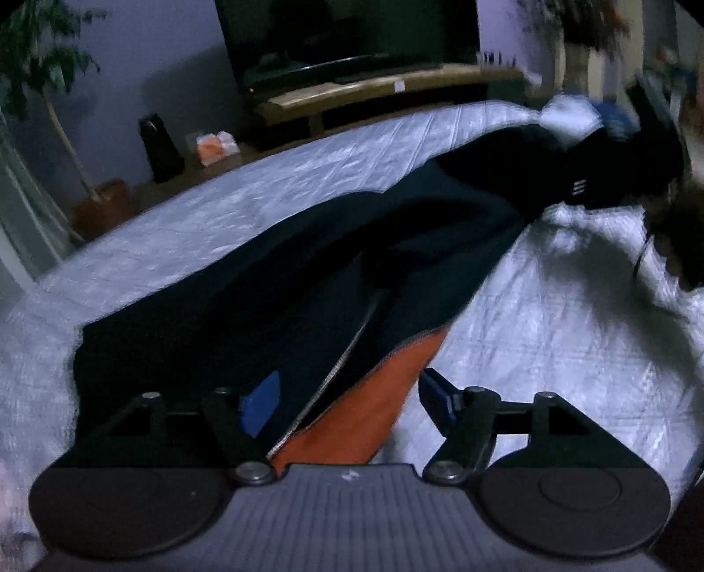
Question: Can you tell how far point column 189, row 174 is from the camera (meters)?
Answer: 0.93 m

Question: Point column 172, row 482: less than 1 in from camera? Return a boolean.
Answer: false

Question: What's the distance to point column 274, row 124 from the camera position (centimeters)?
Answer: 84 cm

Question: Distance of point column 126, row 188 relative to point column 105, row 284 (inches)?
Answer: 25 in

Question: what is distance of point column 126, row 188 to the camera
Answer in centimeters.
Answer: 78 cm

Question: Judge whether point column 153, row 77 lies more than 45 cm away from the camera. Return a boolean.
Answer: true

